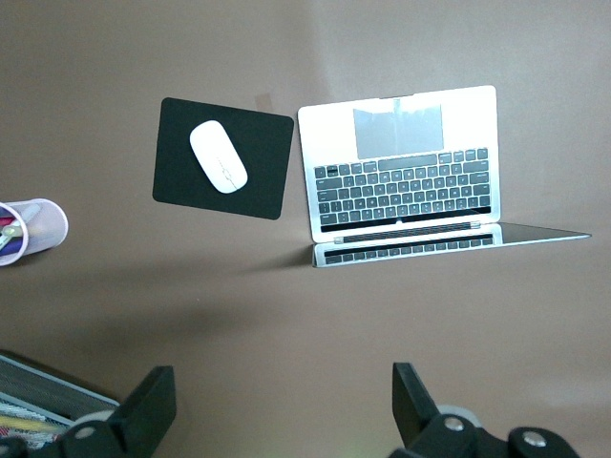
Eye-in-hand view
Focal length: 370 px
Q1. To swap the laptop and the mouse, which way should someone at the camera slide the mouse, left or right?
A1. Right

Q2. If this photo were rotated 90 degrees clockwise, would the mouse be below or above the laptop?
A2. Above

